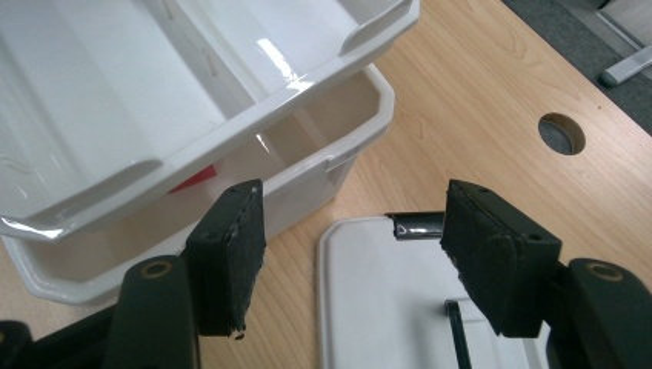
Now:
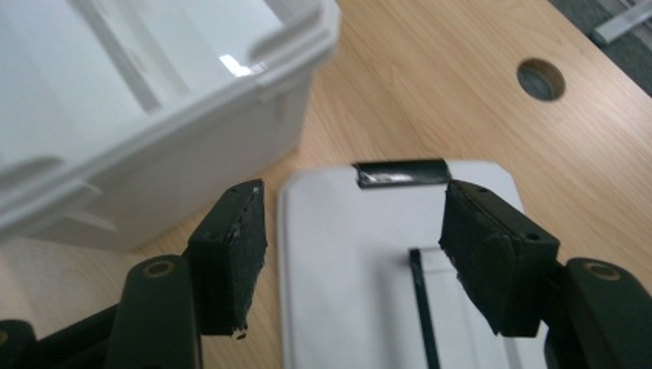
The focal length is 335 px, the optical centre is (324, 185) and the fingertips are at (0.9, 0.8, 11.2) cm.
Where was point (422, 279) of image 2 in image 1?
[461, 328]
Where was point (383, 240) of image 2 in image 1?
[419, 290]
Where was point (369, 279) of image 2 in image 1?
[406, 327]
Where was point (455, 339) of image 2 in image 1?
out of view
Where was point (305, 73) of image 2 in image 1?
[361, 149]
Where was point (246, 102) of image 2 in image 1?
[315, 174]
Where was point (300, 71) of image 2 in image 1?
[358, 149]
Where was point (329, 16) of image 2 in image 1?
[385, 101]
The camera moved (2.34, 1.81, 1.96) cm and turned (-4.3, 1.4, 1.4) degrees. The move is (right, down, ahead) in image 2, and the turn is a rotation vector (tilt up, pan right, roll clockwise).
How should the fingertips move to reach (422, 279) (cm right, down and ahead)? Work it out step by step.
Match in image 1: (461, 328)
Lens distortion: small
Without the rotation = (461, 328) rotated by (4.3, -1.4, -1.4) degrees = (451, 295)
Parallax in x = 451 - 422 = 29 px
Pixels from centre = 451 - 324 = 127 px
Depth = (focal length * move right - pixels from centre * move ahead) / parallax = (335 * 2.34 - 127 * 1.96) / 29 = (783.9 - 248.92) / 29 = 534.98 / 29 = 18.4 cm
Right of the camera = (x - centre x) * depth / focal length = (422 - 324) * 18.4 / 335 = 5.4 cm
Down from the camera = (y - centre y) * depth / focal length = (279 - 185) * 18.4 / 335 = 5.2 cm
From the fingertips = (right, down, depth) - fingertips = (5.4, 5.2, 18.4) - (0.9, 0.8, 11.2) = (4.5, 4.4, 7.2) cm
Between the fingers? no
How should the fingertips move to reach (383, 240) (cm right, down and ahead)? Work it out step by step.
Match in image 1: (419, 290)
Lens distortion: small
Without the rotation = (419, 290) rotated by (4.3, -1.4, -1.4) degrees = (411, 260)
Parallax in x = 411 - 383 = 28 px
Pixels from centre = 411 - 324 = 87 px
Depth = (focal length * move right - pixels from centre * move ahead) / parallax = (335 * 2.34 - 87 * 1.96) / 28 = (783.9 - 170.52) / 28 = 613.38 / 28 = 21.9 cm
Right of the camera = (x - centre x) * depth / focal length = (383 - 324) * 21.9 / 335 = 3.9 cm
Down from the camera = (y - centre y) * depth / focal length = (240 - 185) * 21.9 / 335 = 3.6 cm
From the fingertips = (right, down, depth) - fingertips = (3.9, 3.6, 21.9) - (0.9, 0.8, 11.2) = (3.0, 2.8, 10.7) cm
Between the fingers? no
